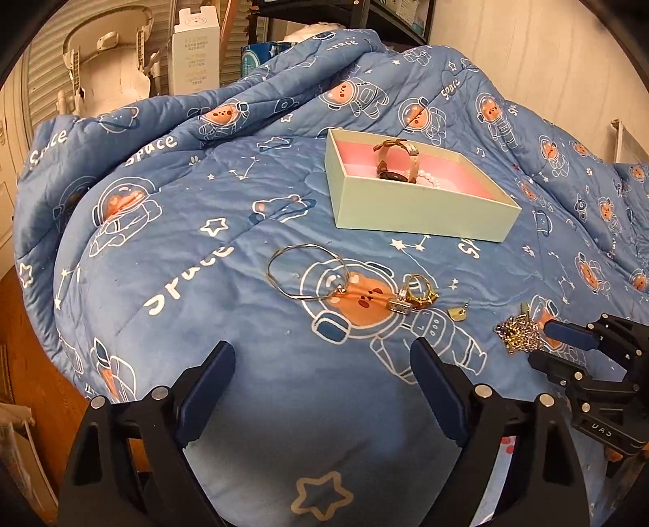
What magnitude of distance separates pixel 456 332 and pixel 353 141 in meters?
0.255

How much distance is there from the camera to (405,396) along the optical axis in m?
0.111

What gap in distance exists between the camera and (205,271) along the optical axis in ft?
0.490

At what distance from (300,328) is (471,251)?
0.590 ft

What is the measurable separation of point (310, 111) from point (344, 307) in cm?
34.2

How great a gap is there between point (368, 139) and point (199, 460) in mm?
347

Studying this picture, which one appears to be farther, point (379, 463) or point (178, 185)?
point (178, 185)

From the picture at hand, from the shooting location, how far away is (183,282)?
0.456 ft

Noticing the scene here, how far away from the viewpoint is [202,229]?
177 millimetres

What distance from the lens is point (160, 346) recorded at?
108 millimetres

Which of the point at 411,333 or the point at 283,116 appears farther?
the point at 283,116

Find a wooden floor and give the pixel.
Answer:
[24, 365]

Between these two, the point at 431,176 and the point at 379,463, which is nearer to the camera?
the point at 379,463

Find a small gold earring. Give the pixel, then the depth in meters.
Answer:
(458, 312), 0.157 meters

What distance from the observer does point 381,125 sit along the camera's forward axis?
36.9 cm

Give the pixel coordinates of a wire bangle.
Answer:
(308,272)

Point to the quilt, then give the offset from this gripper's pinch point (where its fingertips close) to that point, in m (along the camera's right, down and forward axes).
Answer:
(203, 251), offset (-0.085, -0.050, 0.031)

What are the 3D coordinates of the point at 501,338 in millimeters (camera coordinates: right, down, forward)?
(131, 49, 145)

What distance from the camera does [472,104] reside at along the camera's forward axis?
35.7 cm

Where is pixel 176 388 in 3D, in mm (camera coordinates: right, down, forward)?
(-52, 41, 70)

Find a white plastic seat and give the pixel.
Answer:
[106, 61]

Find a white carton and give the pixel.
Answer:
(195, 53)

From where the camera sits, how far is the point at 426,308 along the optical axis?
0.512ft
